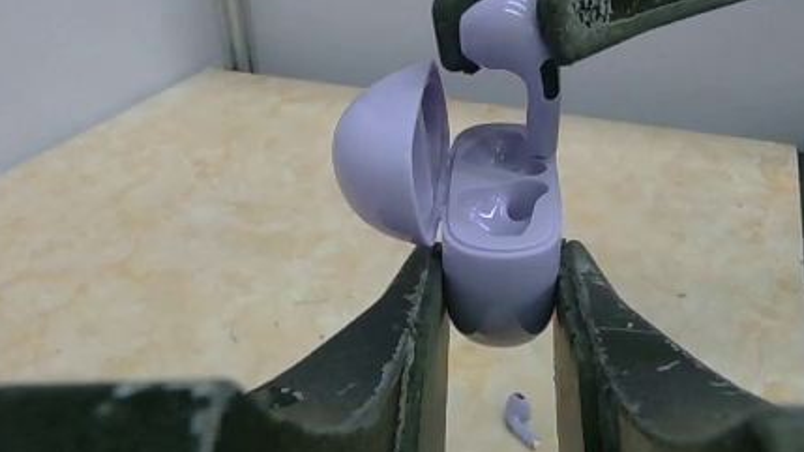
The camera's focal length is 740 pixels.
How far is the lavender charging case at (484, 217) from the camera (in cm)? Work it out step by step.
Physical span ~ 4.7 cm
Opposite edges: (370, 86), (553, 296)
Span in pixels = sqrt((553 - 370)**2 + (296 - 86)**2) = 279 px
Depth = focal length * physical span / span in pixels = 740 * 4.7 / 279 = 12.5 cm
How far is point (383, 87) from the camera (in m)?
0.126
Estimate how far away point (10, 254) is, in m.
0.559
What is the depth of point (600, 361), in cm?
8.7
